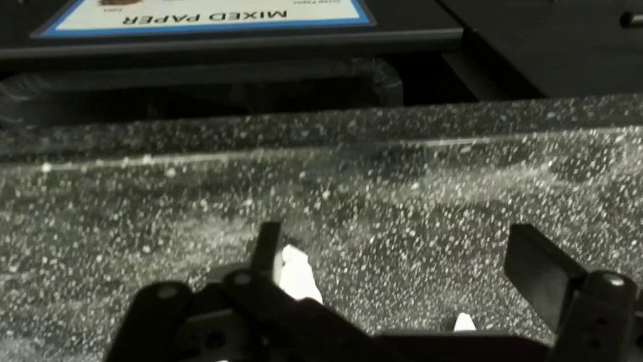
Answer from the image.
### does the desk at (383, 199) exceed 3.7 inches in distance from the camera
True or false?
true

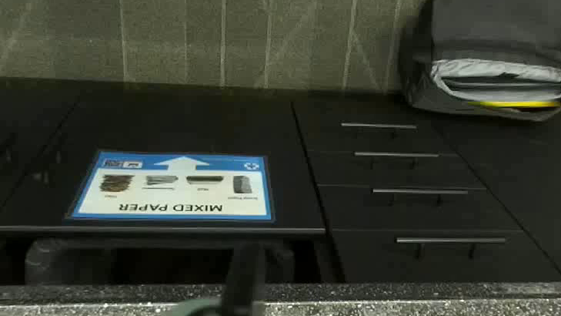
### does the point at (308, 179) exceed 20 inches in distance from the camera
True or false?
true

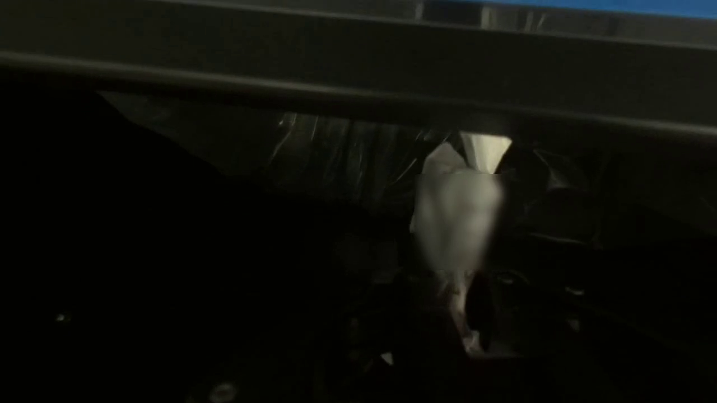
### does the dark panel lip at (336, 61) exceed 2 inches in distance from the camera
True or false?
true

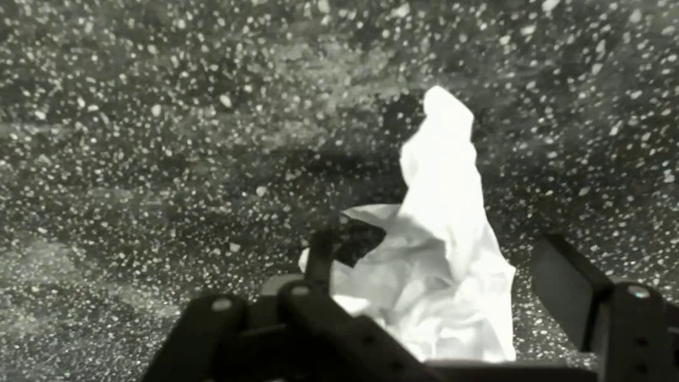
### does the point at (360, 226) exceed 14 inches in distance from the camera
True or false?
false

